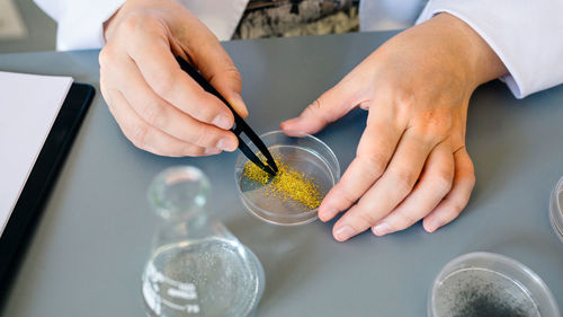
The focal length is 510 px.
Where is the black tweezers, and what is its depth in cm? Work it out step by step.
Pixel: (237, 123)
Opposite edges: (179, 56), (275, 175)
Size in the image = sqrt((275 - 179)^2 + (175 - 56)^2) = 153 px
Actual size: about 8.4 cm
Distance from the camera = focal length * actual size / size in the image = 510 * 8.4 / 153 = 28.0 cm
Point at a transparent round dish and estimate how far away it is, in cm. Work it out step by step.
Pixel: (294, 160)
Opposite edges: (250, 211), (325, 144)
Size in the image = sqrt((325 - 250)^2 + (211 - 144)^2) = 101 px
Actual size: about 6.0 cm
Distance from the camera = focal length * actual size / size in the image = 510 * 6.0 / 101 = 30.3 cm
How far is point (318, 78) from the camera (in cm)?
33.5
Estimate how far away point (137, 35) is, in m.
0.27
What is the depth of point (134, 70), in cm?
27.4
